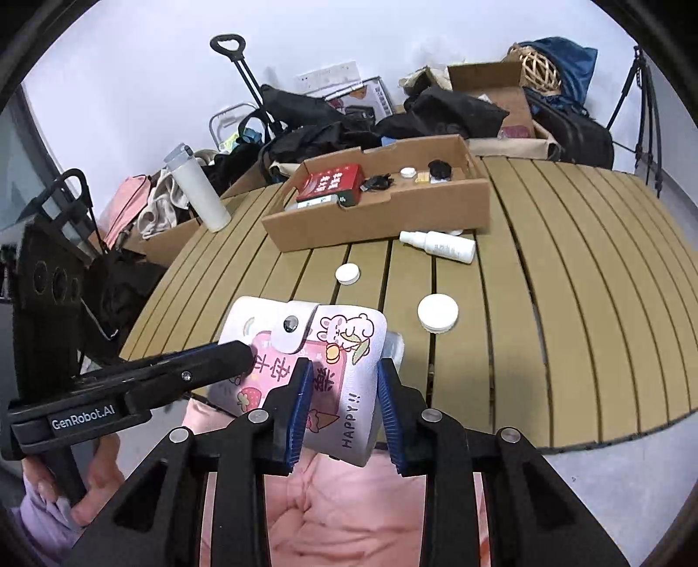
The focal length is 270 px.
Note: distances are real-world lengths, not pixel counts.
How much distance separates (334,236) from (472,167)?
22.6cm

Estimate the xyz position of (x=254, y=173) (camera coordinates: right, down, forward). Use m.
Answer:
(-0.307, -0.417, 0.811)

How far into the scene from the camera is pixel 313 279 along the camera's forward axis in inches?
13.90

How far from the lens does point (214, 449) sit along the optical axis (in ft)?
0.202

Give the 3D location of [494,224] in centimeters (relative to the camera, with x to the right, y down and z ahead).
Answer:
(20.9, -9.9, 32.3)

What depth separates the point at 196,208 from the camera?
51.3cm

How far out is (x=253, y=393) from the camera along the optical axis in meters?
0.137

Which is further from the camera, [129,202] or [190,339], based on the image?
[129,202]

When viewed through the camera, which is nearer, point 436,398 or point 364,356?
point 364,356

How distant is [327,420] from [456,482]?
73 millimetres

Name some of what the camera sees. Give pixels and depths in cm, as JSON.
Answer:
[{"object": "pink garment", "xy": [340, 514], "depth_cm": 16.1}, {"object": "slatted wooden tabletop", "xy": [566, 305], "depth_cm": 21.9}, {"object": "cardboard box", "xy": [392, 213], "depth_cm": 31.9}]

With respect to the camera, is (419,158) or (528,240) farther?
(419,158)

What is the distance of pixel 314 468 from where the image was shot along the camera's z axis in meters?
0.208

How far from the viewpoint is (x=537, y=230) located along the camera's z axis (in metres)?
0.292

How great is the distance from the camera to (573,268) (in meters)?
0.241

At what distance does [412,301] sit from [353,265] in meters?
0.091

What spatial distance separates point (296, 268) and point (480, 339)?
261 mm

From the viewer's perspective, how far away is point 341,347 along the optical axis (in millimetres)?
121
